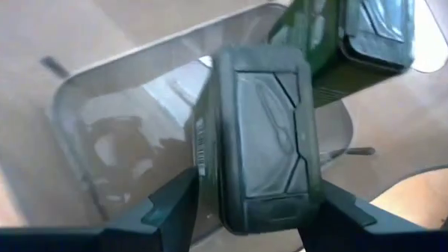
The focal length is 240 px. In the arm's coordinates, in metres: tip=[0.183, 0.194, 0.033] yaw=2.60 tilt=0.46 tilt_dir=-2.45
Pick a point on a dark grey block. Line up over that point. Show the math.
Dark grey block: at (265, 142)
Going straight down, the gripper lands at: (248, 173)
Error right in the picture ≈ -0.005 m (measured in the arm's xy plane; from this camera angle, the point appears right of the landing spot)
Error up in the picture ≈ 0.012 m
Picture right, in the arm's axes = (cos(yaw), sin(yaw)) = (cos(2.60), sin(2.60)) = (-0.857, 0.516)
Picture up, in the arm's axes = (-sin(yaw), cos(yaw)) = (-0.516, -0.857)
Move = error right × picture right + error up × picture up = -0.005 × (-0.857, 0.516) + 0.012 × (-0.516, -0.857) = (-0.002, -0.013) m
Goal = tip + move = (0.183, 0.194) + (-0.002, -0.013) = (0.181, 0.181) m
Distance to move = √((-0.002)² + (-0.013)²) = 0.013 m
Lined up before moving (within 0.02 m)? 0.013 < 0.02, so yes
